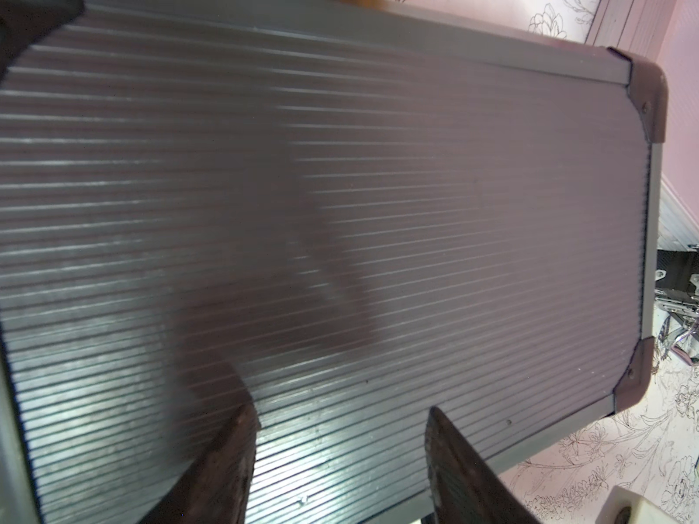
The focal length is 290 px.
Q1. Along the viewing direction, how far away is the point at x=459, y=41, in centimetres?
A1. Approx. 11.3 cm.

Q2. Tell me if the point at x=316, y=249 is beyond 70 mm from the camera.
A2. Yes.

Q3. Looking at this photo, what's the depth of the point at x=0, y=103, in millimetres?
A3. Approx. 66 mm.

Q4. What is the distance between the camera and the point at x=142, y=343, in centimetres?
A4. Approx. 8.5 cm.

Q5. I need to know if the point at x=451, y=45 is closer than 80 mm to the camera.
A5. No.

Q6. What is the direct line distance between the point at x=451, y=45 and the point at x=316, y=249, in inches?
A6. Approx. 3.6 in.

